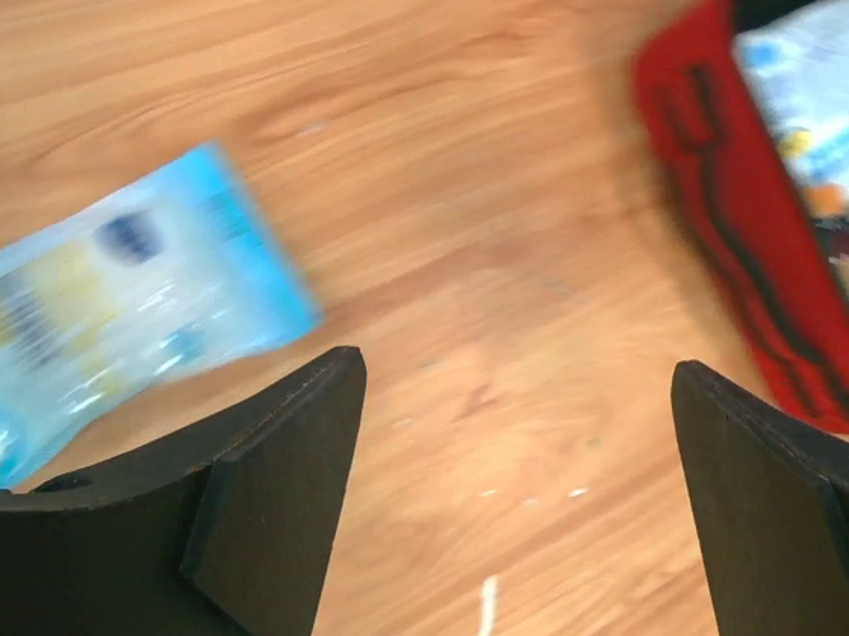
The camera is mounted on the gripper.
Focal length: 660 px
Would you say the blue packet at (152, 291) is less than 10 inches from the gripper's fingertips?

yes

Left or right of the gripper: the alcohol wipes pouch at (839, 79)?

right

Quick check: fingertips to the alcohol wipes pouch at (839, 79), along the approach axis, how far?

234 millimetres

